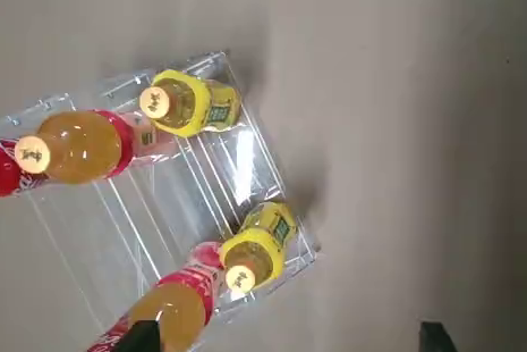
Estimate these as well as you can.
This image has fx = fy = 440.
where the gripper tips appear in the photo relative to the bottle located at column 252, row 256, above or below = below
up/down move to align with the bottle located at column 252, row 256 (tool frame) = down: 0.056 m
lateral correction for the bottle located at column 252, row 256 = left
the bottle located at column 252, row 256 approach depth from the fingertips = 0.280 m
